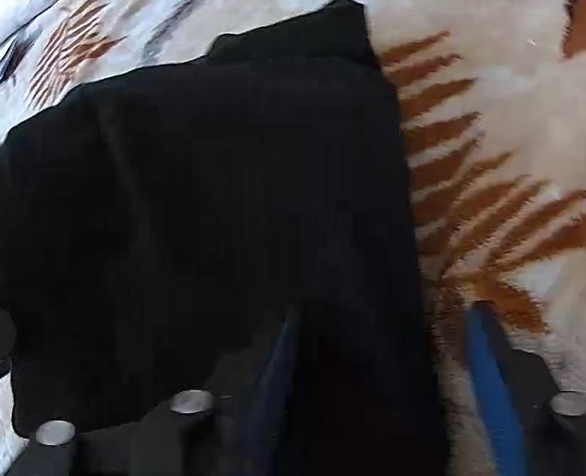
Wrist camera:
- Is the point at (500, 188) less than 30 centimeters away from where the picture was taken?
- Yep.
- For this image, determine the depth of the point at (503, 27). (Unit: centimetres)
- 17.3 centimeters.
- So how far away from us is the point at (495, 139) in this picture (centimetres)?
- 15.6 centimeters.
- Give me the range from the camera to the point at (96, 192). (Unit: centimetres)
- 15.2 centimeters.
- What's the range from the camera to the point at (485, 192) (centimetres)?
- 15.0 centimeters.
